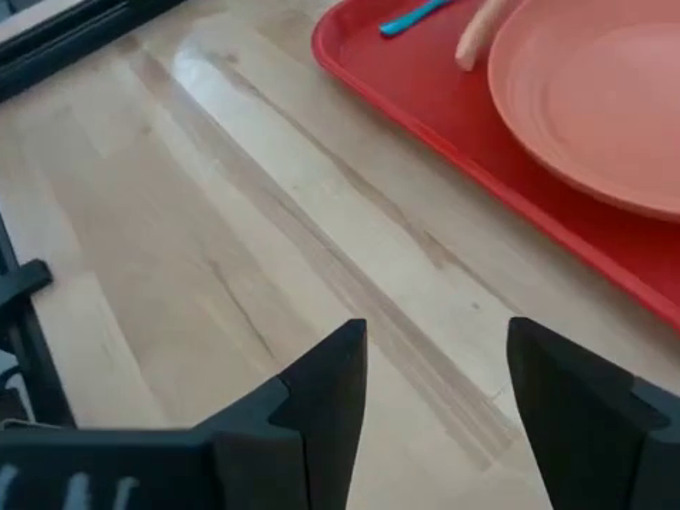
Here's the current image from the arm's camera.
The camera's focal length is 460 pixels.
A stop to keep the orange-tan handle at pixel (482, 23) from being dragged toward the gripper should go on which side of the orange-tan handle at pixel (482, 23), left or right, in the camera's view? Left
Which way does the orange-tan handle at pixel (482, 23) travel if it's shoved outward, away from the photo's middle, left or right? Right
